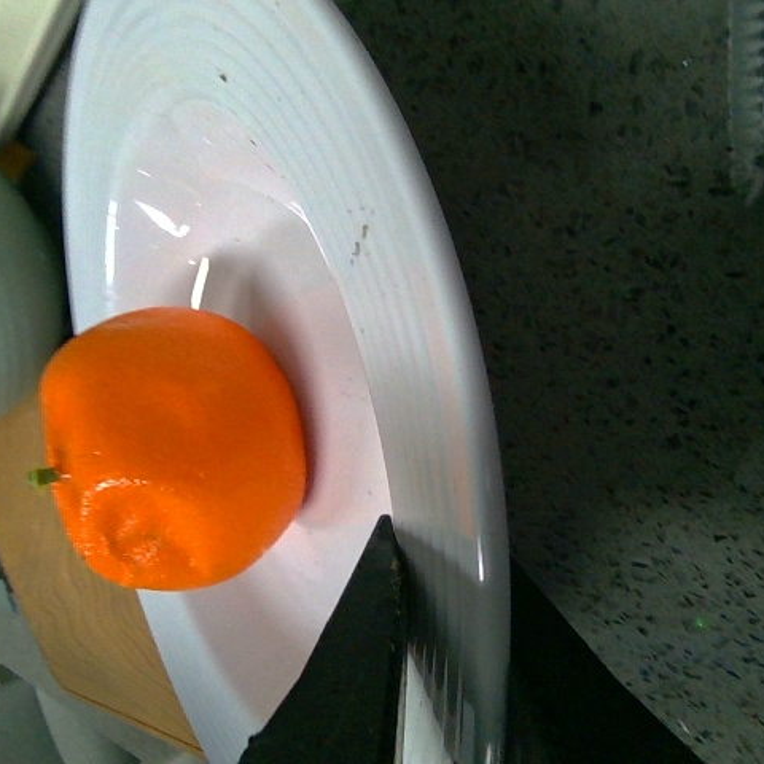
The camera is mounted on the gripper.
To grasp the orange at (171,422), the gripper must open about 5.7 centimetres.
Measured point to point, the plate at (323,239) and the orange at (171,422) are 6.5 centimetres apart.
In this photo, of the orange at (171,422) and the plate at (323,239), the one closer to the camera is the plate.
